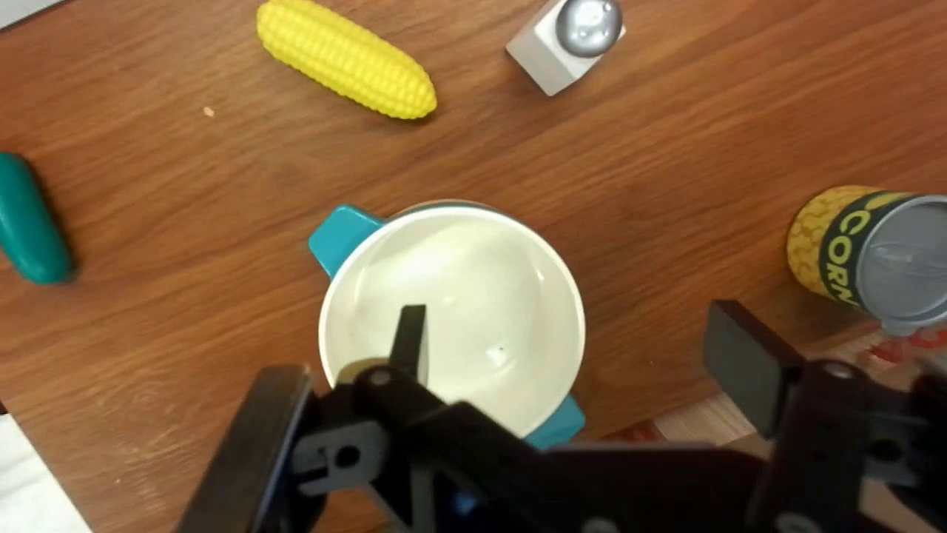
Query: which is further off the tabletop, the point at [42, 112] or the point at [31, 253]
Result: The point at [31, 253]
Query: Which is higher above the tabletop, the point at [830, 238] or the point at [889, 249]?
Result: The point at [889, 249]
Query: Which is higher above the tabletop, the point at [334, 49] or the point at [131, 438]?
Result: The point at [334, 49]
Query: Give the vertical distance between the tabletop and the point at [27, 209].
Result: Roughly 22 mm
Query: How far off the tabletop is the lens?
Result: Roughly 310 mm
